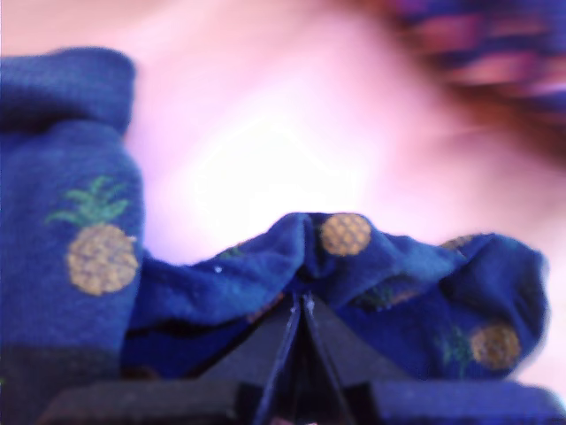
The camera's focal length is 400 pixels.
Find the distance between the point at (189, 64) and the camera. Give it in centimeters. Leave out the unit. 14.7
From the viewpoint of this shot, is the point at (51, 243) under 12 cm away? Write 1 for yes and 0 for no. 1
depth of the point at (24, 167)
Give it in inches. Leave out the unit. 3.9
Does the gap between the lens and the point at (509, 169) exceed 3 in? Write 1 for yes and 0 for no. 1
